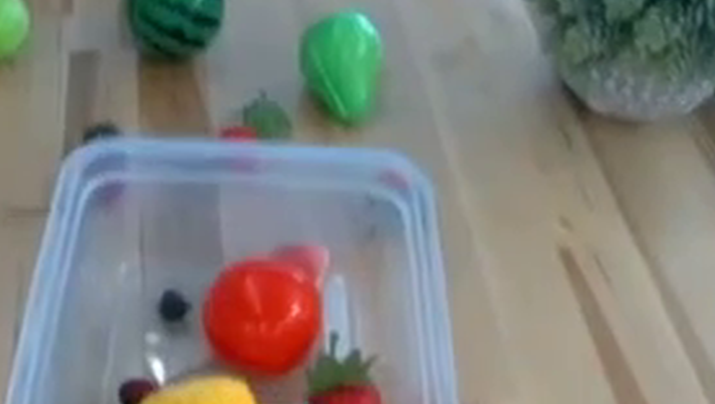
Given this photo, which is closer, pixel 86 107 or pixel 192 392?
pixel 192 392

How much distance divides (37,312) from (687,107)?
1.296 feet

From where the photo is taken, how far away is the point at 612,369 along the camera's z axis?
42.2cm

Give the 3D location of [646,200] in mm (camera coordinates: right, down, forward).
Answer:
(158, 1, 507)

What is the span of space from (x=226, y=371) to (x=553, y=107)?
0.280 m

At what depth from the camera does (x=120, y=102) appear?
1.668 feet

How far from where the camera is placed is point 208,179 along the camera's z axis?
1.341 ft

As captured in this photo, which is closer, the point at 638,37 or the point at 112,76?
the point at 638,37

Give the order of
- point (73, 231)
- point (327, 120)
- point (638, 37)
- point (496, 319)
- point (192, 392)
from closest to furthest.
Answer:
point (192, 392)
point (73, 231)
point (496, 319)
point (638, 37)
point (327, 120)

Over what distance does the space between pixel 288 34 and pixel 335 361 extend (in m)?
0.272

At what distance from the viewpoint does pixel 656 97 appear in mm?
519

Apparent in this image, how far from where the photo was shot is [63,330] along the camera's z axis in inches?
13.40

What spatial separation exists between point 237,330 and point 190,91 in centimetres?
20.4

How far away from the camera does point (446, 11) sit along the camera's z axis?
2.009 ft

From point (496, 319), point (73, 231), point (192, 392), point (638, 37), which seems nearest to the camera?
point (192, 392)

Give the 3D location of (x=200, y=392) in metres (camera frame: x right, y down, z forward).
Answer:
(-0.064, 0.077, 0.332)

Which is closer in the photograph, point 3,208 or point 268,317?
point 268,317

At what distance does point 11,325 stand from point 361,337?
17.1 centimetres

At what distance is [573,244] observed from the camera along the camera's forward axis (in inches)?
18.71

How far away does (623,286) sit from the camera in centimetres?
45.9

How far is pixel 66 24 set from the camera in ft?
1.819

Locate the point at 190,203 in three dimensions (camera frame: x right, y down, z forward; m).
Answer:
(-0.084, 0.001, 0.416)

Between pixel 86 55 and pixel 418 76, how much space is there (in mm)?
212
